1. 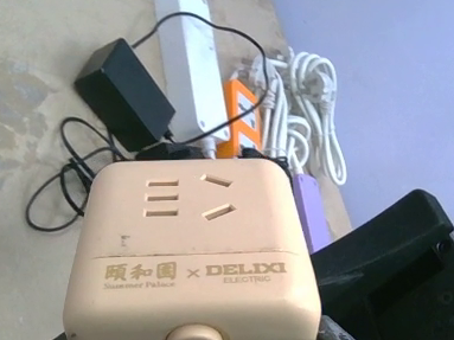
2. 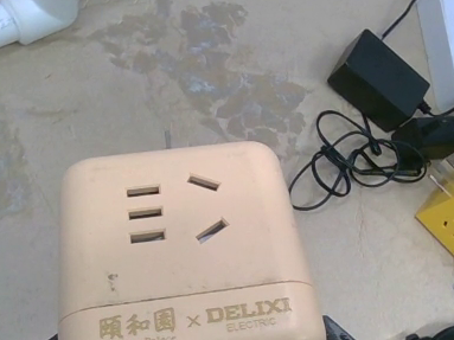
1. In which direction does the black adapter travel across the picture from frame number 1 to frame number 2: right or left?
right
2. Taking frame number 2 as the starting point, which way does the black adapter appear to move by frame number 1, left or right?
left
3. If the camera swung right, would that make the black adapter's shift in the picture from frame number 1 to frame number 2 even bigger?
no
